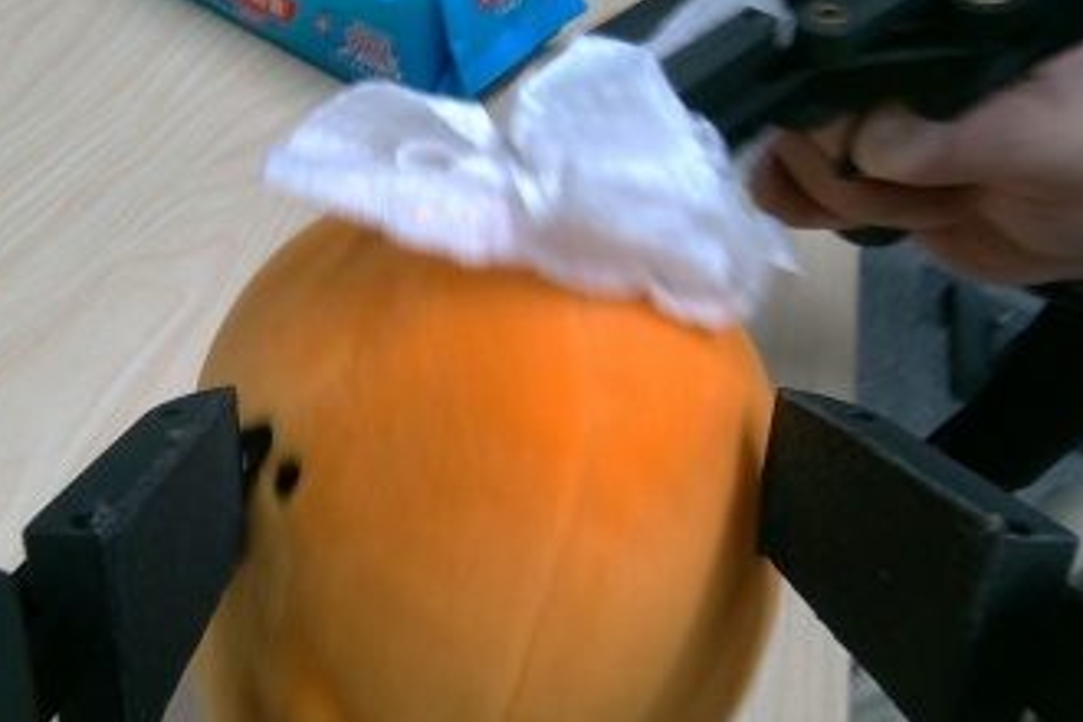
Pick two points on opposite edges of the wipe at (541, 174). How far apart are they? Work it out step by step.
True span ~ 3.6 cm
Edge pixels: (518, 262), (579, 37)
Span in the image = sqrt((579 - 518)**2 + (262 - 37)**2) = 233 px
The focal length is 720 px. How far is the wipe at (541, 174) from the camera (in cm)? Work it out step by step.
Depth = focal length * true span / span in the image = 720 * 3.6 / 233 = 11.1 cm
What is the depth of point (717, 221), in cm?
10.2
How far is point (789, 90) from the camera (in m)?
0.115
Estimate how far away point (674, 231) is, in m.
0.100
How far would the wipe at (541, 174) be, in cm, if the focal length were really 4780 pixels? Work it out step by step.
Depth = focal length * true span / span in the image = 4780 * 3.6 / 233 = 73.9 cm
